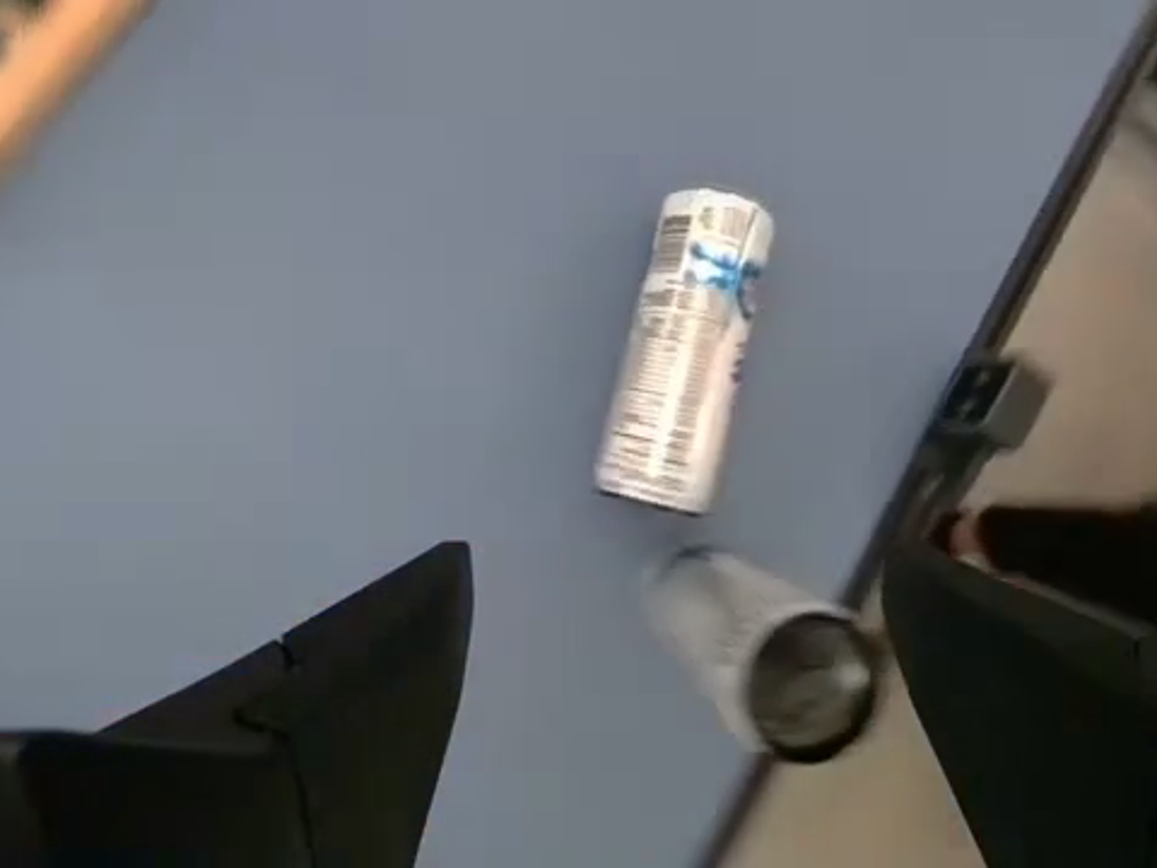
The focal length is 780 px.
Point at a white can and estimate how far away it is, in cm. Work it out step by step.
Location: (678, 384)
Edge pixels: (649, 503), (726, 195)
Size in pixels = √((726 − 649)² + (503 − 195)²) = 317 px
True size ≈ 14.7 cm
Depth = focal length × true size ÷ size in pixels = 780 × 14.7 ÷ 317 = 36.2 cm
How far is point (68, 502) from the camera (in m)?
0.348
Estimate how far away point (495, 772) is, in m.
0.393
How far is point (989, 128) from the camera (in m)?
0.451
